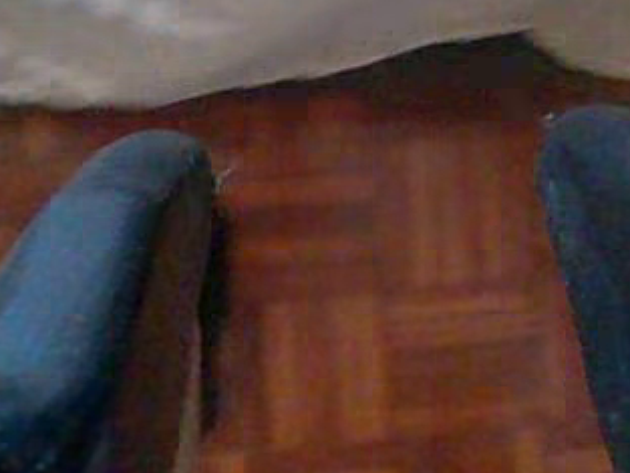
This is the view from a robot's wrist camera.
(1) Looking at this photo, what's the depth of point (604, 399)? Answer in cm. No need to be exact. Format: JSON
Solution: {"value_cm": 8}
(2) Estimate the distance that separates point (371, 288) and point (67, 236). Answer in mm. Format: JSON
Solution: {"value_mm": 720}
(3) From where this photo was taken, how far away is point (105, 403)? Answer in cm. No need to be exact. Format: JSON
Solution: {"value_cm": 6}
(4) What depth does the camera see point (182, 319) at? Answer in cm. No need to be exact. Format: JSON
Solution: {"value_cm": 8}
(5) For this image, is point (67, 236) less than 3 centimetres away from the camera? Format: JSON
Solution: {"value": false}
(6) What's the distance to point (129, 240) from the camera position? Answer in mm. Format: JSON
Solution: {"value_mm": 72}
